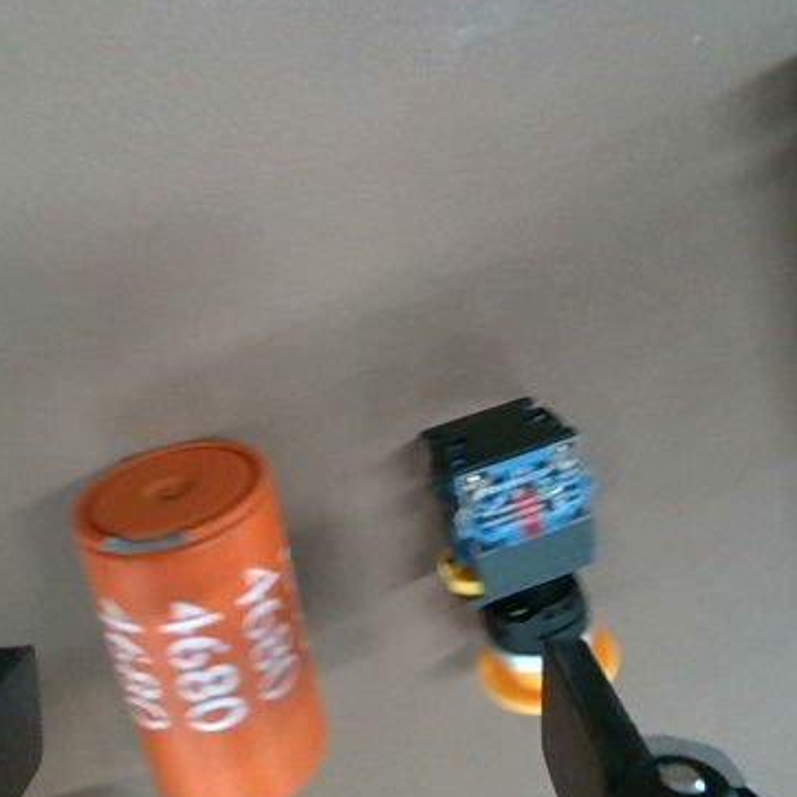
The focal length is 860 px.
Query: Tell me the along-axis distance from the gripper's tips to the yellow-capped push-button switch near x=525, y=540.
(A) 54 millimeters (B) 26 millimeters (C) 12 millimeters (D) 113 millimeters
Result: (A) 54 millimeters
